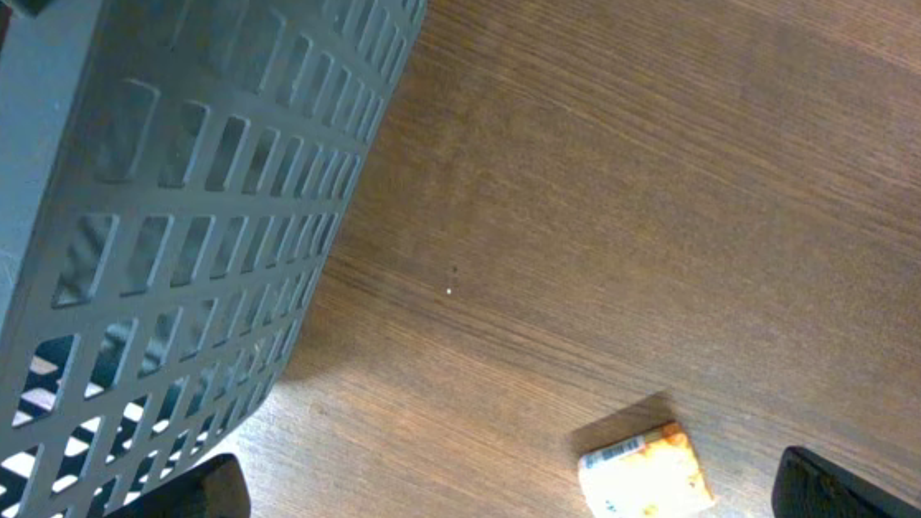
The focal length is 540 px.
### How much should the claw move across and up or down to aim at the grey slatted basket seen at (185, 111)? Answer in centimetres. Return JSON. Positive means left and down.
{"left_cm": 9.4, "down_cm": -5.2}

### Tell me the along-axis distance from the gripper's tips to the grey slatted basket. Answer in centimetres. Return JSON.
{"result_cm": 9.0}

